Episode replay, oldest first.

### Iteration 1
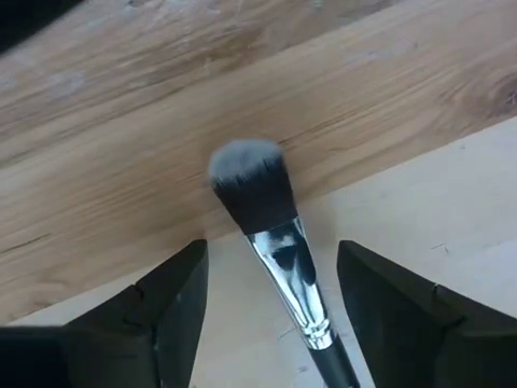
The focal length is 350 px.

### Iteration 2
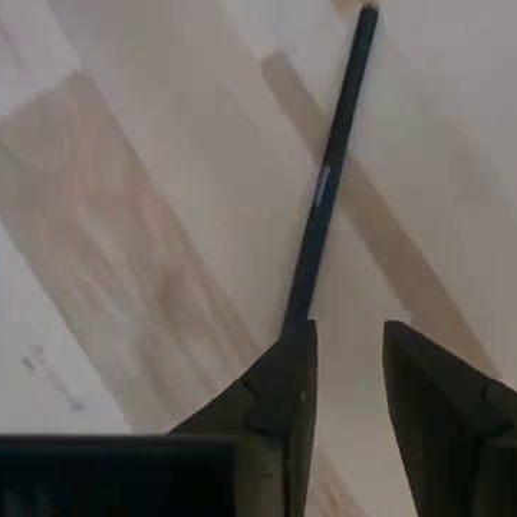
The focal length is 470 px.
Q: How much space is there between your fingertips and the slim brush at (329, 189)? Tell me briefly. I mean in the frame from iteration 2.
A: It's 5.0 cm.
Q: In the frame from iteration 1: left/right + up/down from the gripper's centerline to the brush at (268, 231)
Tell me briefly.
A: 0.3 cm left and 1.0 cm up in the gripper frame.
